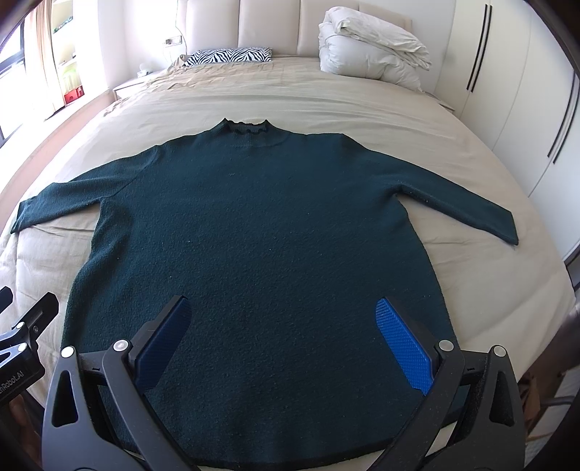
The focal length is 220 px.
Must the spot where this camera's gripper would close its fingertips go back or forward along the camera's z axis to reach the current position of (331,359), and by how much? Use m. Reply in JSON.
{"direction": "forward", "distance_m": 0.064}

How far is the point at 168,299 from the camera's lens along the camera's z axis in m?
0.22

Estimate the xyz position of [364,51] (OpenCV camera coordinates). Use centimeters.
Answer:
(43.1, -97.4, 85.9)

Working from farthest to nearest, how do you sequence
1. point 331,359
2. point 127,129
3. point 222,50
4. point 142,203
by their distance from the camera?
point 222,50
point 127,129
point 142,203
point 331,359

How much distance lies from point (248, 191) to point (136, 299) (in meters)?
0.22

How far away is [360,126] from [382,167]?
197 millimetres

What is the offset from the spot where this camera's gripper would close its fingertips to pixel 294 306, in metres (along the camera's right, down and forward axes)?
(0.010, 0.041, 0.098)

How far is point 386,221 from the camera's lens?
304 mm

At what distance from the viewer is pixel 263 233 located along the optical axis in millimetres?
285

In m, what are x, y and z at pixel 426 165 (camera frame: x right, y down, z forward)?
(0.337, -0.161, 0.438)

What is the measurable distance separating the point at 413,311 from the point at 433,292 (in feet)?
0.14

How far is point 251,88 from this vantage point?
0.72 metres

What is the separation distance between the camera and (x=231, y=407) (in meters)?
0.16

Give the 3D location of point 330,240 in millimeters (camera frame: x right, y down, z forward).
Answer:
(58, 10, 282)

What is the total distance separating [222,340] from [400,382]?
190 mm

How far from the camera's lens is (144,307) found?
0.21 meters

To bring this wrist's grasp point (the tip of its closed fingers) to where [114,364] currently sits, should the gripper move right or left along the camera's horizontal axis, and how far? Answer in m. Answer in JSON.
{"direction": "left", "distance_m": 0.060}

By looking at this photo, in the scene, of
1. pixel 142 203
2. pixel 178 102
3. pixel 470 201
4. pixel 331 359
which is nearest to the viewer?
pixel 331 359

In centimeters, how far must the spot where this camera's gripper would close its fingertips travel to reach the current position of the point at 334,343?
11.6

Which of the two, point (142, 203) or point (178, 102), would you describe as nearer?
point (142, 203)

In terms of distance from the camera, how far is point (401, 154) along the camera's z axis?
452 millimetres

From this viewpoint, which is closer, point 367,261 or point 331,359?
point 331,359

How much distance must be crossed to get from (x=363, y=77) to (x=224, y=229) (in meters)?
1.25

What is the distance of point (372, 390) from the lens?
170 mm

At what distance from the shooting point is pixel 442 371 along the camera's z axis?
0.05 meters

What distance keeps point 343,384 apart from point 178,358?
163 millimetres

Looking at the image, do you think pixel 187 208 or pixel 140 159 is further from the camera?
pixel 140 159
